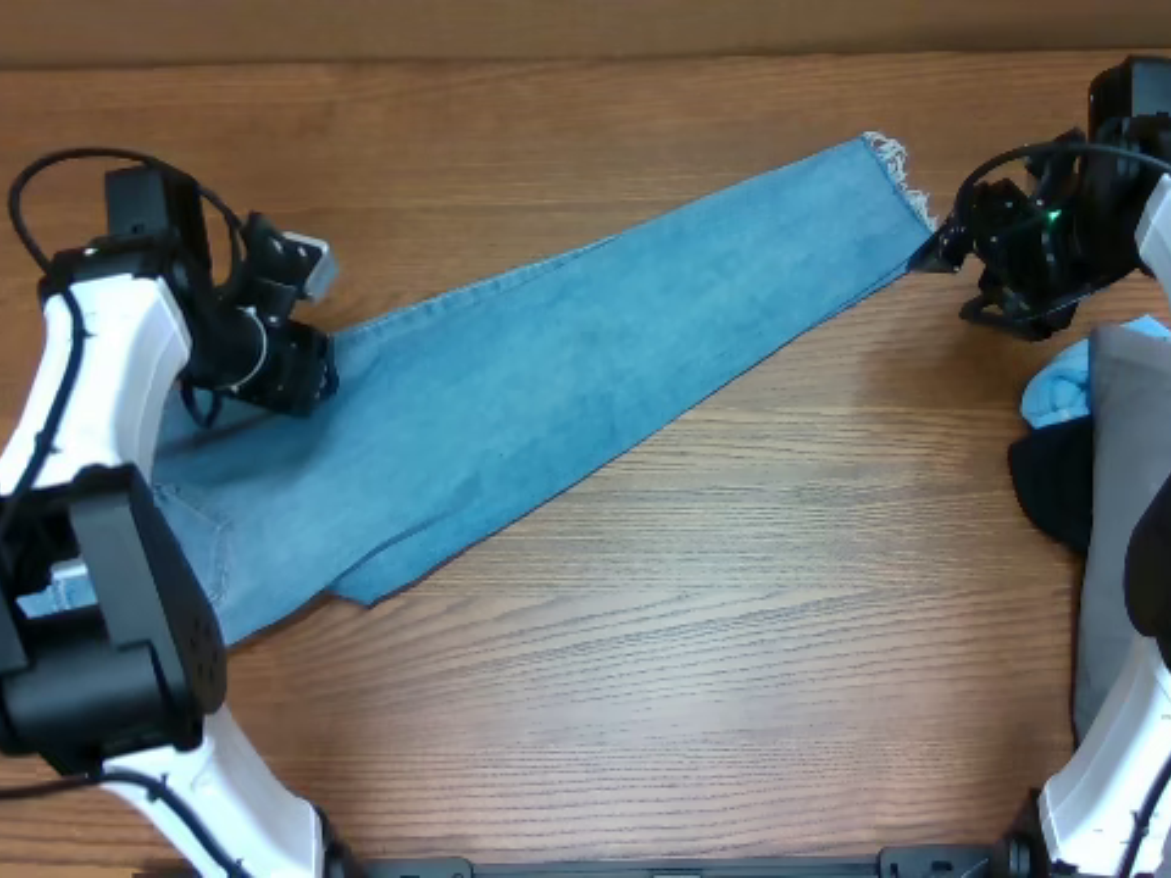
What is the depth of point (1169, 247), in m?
0.606
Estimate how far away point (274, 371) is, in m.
0.799
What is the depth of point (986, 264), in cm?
77.4
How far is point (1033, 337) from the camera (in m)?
0.824
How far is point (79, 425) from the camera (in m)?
0.510
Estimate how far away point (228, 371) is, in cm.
75.8
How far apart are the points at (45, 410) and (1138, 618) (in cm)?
53.9
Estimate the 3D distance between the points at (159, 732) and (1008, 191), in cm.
64.1
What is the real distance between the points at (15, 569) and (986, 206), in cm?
64.1
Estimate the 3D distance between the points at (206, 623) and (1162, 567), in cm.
45.5
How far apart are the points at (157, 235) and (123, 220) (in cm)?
7.5
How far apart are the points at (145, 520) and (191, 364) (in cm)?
27.6
